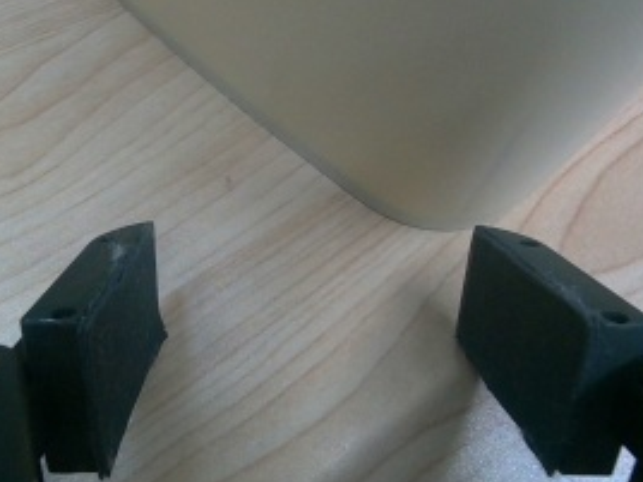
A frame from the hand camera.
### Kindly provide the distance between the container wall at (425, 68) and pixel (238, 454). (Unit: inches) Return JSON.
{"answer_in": 3.0}

